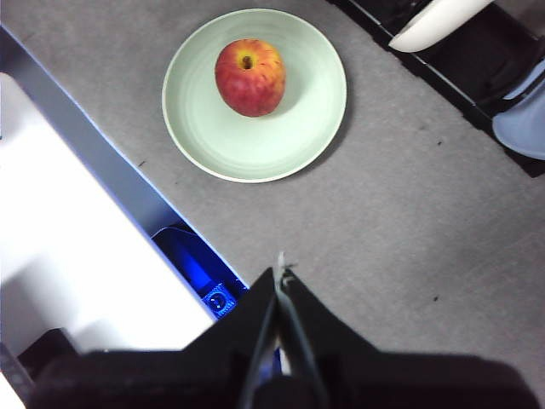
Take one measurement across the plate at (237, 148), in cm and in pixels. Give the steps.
Physical size: about 19.8 cm
Edges: (163, 95), (346, 95)
Apparent size = 346 - 163 = 183 px
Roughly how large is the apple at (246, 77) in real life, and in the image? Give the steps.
Physical size: about 6.8 cm
Edges: (215, 77), (284, 77)
Apparent size = 284 - 215 = 69 px
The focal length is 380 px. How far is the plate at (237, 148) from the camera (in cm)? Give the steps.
Depth = focal length * physical size / apparent size = 380 * 19.8 / 183 = 41.1 cm
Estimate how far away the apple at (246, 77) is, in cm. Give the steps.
Depth = focal length * physical size / apparent size = 380 * 6.8 / 69 = 37.4 cm
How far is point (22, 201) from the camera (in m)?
0.42
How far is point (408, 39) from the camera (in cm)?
33.6
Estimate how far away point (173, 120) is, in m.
0.42
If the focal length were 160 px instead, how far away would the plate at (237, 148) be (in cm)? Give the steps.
Depth = focal length * physical size / apparent size = 160 * 19.8 / 183 = 17.3 cm
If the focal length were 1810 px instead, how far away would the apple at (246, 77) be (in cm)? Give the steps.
Depth = focal length * physical size / apparent size = 1810 * 6.8 / 69 = 178.4 cm
